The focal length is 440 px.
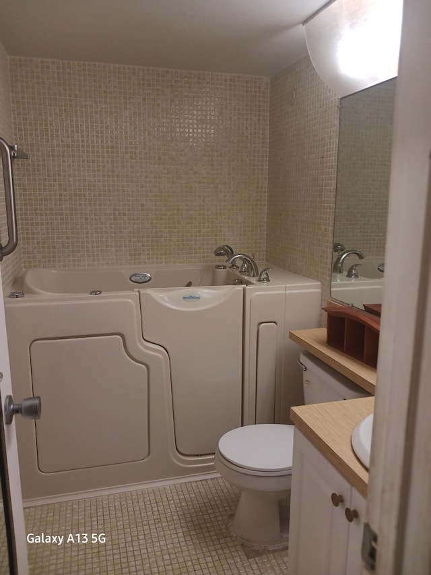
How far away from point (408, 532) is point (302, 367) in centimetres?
155

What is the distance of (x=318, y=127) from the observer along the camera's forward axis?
2279 mm

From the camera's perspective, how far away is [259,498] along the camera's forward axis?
179 centimetres

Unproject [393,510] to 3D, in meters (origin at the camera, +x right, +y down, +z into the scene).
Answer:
(0.20, 0.25, 0.49)

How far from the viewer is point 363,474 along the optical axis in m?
0.95

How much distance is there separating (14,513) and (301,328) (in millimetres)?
1616

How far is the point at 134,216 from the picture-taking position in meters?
2.82

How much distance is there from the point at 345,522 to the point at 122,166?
233 cm

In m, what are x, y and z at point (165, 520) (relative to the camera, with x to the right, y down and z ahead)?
(-0.22, 1.03, 1.95)

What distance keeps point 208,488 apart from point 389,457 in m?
1.88

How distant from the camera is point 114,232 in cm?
281

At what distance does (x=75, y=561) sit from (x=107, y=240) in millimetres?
1753

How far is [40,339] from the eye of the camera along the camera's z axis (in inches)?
77.8

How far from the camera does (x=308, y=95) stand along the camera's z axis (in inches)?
93.3

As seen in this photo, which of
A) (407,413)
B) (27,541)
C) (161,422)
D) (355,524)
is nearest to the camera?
(407,413)

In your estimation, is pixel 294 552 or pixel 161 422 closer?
pixel 294 552

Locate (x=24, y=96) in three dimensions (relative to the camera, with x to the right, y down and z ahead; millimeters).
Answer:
(-1100, -1098, 2535)

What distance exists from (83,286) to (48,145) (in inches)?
34.1

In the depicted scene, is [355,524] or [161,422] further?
[161,422]

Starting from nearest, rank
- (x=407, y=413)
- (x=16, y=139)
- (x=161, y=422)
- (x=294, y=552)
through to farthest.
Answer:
(x=407, y=413), (x=294, y=552), (x=161, y=422), (x=16, y=139)

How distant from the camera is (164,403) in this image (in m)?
2.17

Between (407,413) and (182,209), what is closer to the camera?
(407,413)

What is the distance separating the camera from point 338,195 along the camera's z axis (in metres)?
2.14
